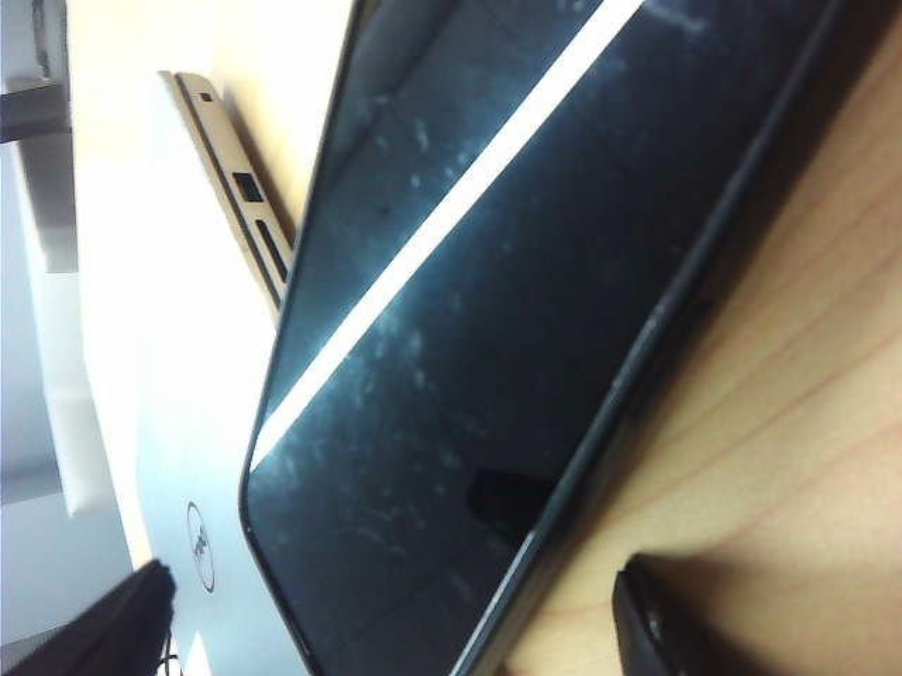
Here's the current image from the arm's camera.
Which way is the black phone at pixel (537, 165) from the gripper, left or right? right
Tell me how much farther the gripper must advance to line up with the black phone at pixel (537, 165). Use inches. 1.0
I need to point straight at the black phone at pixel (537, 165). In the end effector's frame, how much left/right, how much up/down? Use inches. right 0.8 / up 2.2
